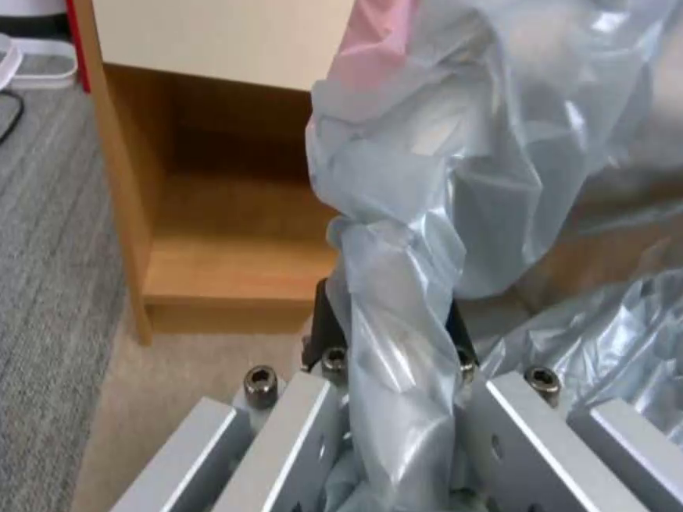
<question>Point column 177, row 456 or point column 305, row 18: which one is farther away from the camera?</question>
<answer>It would be point column 305, row 18.</answer>
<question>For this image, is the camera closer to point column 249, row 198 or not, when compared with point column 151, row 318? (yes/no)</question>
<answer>No.</answer>
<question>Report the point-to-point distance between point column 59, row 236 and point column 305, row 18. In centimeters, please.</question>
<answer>About 46.2 centimeters.</answer>
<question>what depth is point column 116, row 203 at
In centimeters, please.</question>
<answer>I'd say 36.4 centimeters.</answer>
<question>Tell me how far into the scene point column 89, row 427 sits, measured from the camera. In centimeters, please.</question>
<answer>40.5 centimeters.</answer>
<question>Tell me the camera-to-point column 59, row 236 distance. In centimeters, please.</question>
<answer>Close to 54.2 centimeters.</answer>
